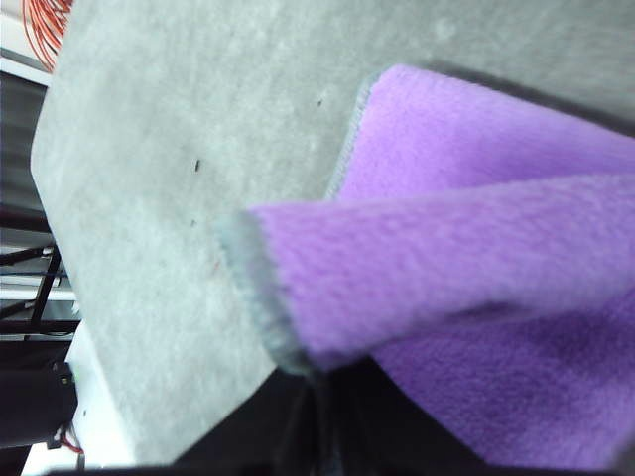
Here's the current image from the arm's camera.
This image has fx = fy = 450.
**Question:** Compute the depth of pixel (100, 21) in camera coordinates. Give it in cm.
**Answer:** Roughly 49.7 cm.

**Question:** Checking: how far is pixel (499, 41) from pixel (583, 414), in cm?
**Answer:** About 12.0 cm, straight-line.

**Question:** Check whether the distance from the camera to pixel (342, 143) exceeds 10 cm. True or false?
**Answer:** true

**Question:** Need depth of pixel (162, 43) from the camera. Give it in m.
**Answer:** I'd say 0.366 m.

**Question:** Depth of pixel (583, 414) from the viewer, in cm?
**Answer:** Roughly 11.2 cm from the viewpoint.

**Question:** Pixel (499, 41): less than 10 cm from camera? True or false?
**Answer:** false

